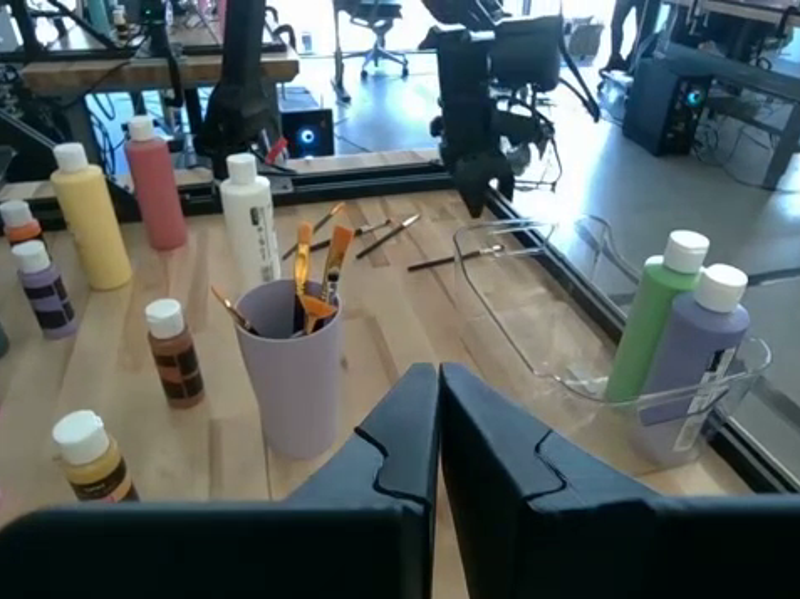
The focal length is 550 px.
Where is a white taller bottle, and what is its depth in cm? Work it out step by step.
Location: (244, 190)
Edge pixels: (227, 225), (272, 217)
Apparent size = √((272 - 227)² + (225 - 217)²) = 46 px
Actual size ≈ 4.5 cm
Depth = focal length × actual size / apparent size = 550 × 4.5 / 46 = 53.8 cm
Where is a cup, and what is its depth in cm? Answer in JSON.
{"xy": [292, 363], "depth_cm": 37.8}
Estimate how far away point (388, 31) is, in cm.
437.1
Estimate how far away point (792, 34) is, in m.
2.745
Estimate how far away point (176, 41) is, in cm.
162.2
